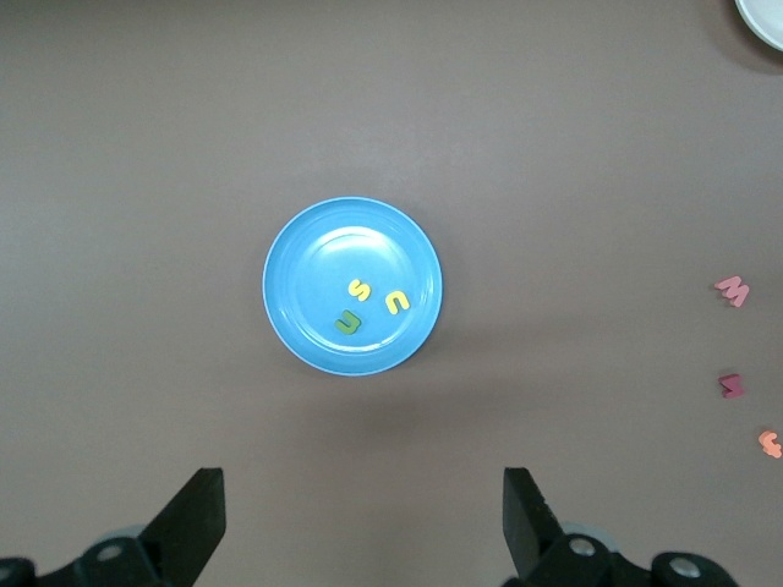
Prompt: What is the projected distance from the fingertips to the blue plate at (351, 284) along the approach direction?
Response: Approximately 379 mm.

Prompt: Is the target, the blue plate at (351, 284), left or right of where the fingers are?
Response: Left!

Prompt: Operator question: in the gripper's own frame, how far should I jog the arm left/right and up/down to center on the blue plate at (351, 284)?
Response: Left 40 mm and up 46 mm.

